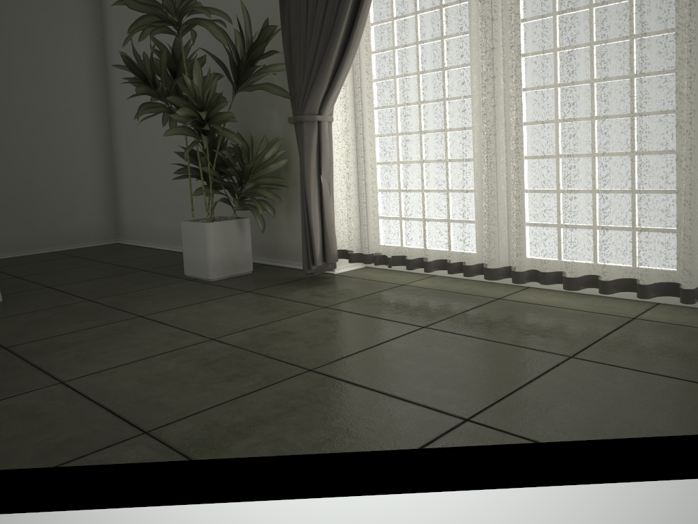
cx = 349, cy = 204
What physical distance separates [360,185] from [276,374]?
1.61 m

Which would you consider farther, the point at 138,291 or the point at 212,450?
the point at 138,291

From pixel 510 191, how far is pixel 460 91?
548mm

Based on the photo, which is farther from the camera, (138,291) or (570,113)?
(138,291)

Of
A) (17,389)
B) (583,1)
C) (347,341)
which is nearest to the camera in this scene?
(17,389)

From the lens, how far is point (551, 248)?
2650 millimetres

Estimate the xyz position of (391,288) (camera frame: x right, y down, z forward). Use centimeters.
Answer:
(23, 44, 318)

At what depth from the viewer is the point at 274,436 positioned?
5.03 feet

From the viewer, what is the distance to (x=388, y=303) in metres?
2.86

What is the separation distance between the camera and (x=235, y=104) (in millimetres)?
4284

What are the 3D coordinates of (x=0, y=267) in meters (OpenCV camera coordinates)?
(-2.64, 0.48, 4.56)

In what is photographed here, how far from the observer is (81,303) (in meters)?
3.19

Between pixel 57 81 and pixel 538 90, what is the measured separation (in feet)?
14.5

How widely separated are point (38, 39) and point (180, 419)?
4709mm

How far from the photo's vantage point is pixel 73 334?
2584 mm

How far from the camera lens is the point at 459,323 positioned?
248 centimetres

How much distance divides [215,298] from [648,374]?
2.09m

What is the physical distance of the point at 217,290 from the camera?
3339 millimetres

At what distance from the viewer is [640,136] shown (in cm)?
230

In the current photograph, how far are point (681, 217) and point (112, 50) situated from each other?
4960 mm

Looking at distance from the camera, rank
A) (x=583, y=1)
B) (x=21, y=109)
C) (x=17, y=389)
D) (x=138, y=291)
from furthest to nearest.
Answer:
1. (x=21, y=109)
2. (x=138, y=291)
3. (x=583, y=1)
4. (x=17, y=389)

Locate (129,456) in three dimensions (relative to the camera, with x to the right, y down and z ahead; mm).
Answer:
(-535, 610, 1464)

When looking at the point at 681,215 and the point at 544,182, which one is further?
the point at 544,182
